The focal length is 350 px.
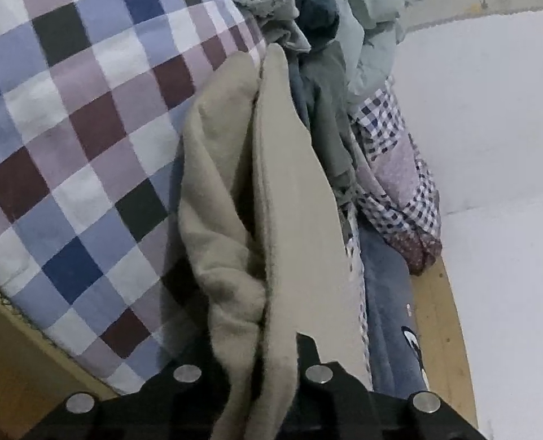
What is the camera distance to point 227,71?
19.6 centimetres

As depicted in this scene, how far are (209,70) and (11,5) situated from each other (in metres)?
0.121

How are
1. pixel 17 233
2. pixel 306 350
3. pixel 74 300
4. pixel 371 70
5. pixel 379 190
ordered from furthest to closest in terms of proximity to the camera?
1. pixel 379 190
2. pixel 371 70
3. pixel 74 300
4. pixel 17 233
5. pixel 306 350

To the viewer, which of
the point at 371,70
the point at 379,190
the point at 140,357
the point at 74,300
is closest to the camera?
the point at 74,300

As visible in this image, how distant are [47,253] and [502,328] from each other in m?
1.612

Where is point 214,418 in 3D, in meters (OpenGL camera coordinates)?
(-0.012, -0.046, -0.070)

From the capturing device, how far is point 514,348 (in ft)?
3.677

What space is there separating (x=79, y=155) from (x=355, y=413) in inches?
5.73

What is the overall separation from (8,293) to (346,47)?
683mm

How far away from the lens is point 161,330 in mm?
186

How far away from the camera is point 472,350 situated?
3.967ft

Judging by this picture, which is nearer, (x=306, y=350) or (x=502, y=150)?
(x=306, y=350)

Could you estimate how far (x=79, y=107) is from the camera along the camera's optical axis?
0.132m

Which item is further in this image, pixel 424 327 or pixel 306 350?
pixel 424 327

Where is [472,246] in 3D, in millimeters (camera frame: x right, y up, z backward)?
(1058, -140, -1608)

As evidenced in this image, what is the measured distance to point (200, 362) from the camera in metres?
0.087

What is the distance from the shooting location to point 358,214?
1.412 metres

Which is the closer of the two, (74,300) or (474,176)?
(74,300)

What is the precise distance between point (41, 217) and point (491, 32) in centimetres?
175.1

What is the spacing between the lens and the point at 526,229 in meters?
1.520

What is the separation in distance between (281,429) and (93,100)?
0.148 metres

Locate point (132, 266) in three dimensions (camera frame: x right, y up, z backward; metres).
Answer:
(-0.071, -0.024, -0.169)

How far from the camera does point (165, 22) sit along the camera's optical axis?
0.157 m
